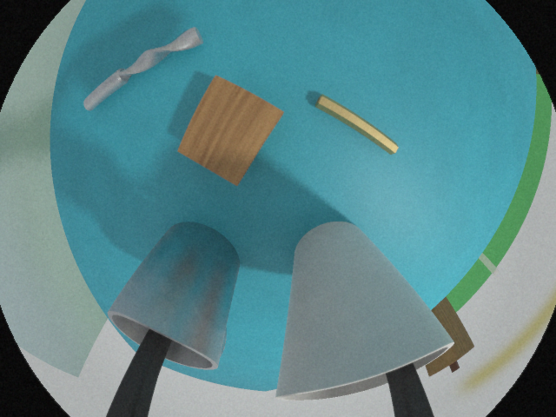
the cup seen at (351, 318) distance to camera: 4.9 centimeters.
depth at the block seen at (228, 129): 7.2 centimeters.
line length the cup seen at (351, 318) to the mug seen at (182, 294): 7.2 centimeters.
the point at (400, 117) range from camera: 8.4 centimeters.
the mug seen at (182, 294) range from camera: 7.1 centimeters.
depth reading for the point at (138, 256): 13.9 centimeters.
